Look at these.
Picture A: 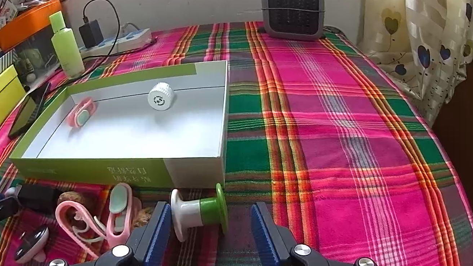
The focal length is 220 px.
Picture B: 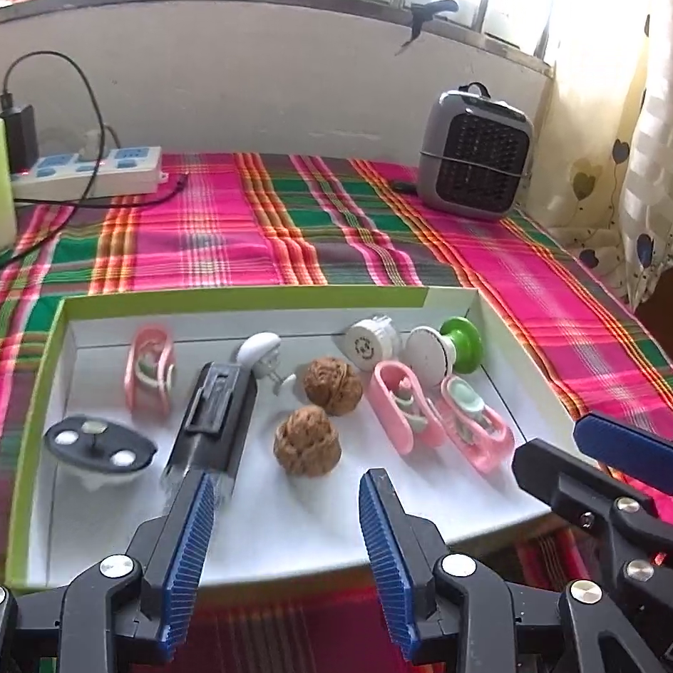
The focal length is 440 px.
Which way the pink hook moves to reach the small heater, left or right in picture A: right.
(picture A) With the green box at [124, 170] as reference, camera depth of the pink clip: farther.
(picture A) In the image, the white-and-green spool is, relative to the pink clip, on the right.
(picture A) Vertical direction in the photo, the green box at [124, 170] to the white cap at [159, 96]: up.
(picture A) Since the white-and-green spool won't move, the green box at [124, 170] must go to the right in the image to meet it.
